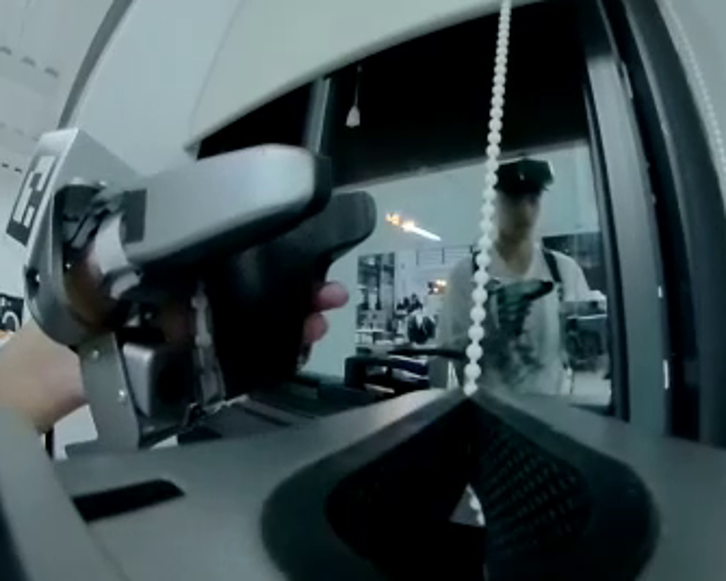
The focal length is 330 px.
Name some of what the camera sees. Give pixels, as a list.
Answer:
- chain (488,170)

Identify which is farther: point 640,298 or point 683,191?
point 640,298

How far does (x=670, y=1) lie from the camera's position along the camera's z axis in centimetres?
12.3

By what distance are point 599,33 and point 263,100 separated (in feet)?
1.54

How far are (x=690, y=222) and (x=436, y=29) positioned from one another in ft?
1.07

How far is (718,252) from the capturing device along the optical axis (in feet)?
0.45

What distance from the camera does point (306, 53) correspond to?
41.0cm

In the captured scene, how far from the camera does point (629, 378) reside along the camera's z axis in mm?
205

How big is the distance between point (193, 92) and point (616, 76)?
2.449ft

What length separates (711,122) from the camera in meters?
0.12

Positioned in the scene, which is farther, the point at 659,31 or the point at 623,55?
the point at 623,55

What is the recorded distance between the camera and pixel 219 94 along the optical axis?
56.7 centimetres

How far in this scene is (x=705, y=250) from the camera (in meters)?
0.14

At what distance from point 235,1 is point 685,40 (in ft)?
2.97

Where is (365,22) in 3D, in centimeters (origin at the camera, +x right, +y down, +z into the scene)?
(-2.0, -33.7, 34.5)

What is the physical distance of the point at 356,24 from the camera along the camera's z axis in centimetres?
35.4

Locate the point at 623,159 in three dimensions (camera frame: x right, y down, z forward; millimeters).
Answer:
(221, -111, 207)
